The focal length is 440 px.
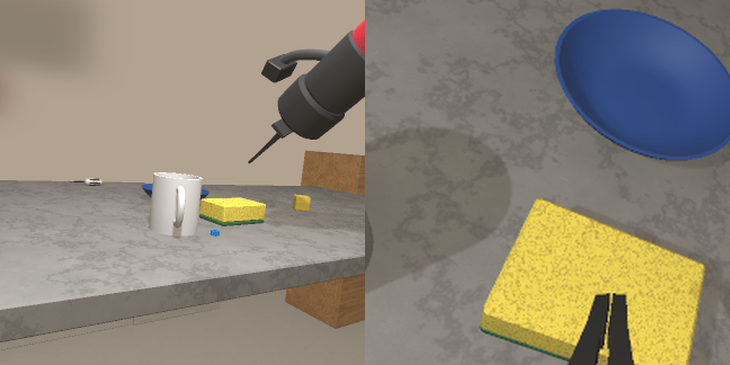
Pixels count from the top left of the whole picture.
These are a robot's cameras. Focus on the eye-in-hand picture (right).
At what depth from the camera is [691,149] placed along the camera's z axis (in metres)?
0.300

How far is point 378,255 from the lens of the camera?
0.247 meters

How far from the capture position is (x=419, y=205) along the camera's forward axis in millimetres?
264

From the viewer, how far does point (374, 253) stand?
24.7cm

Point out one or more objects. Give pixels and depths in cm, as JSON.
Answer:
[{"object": "bowl", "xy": [647, 85], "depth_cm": 34.1}, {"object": "sponge", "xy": [587, 266], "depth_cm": 22.1}]

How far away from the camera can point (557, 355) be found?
0.226 metres

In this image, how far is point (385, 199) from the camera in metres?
0.263

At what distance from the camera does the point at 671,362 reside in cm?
20.1
